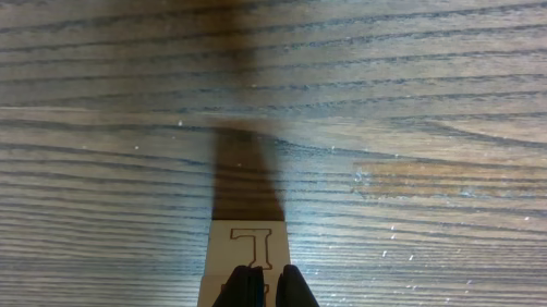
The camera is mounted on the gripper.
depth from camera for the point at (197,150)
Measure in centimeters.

12.8 cm from the camera.

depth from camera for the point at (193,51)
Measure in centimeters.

11.0 cm from the camera.

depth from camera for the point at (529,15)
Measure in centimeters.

10.9 cm from the camera.

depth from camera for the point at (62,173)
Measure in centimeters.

13.0 cm from the camera.

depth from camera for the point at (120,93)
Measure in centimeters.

11.5 cm from the camera.

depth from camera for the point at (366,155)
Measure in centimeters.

13.2 cm from the camera.

